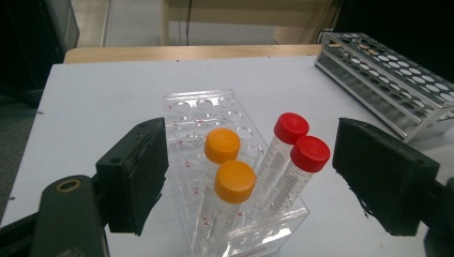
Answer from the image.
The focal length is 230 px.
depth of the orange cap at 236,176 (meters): 0.125
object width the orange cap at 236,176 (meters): 0.020
